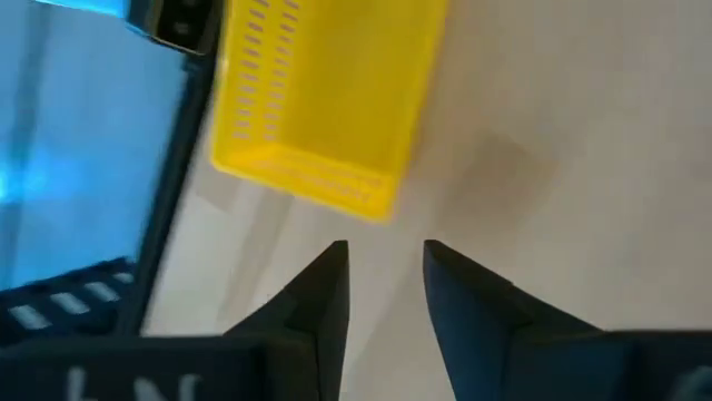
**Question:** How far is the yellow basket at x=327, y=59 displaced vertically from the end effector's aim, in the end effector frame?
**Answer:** up: 5.8 centimeters

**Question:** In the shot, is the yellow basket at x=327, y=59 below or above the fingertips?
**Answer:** above

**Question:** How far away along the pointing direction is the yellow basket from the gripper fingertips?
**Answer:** 16.4 centimeters

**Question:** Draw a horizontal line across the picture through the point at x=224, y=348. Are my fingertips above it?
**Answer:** yes

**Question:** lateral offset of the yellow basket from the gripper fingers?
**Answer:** left: 3.1 centimeters

